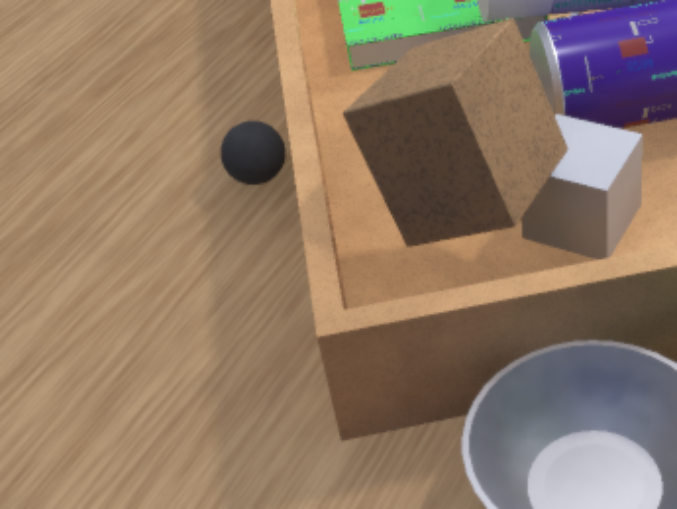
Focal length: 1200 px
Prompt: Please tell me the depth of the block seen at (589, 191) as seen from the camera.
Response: Looks like 63 cm.

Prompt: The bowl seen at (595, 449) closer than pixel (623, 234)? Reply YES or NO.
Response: YES

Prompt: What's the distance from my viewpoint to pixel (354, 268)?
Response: I'd say 69 cm.

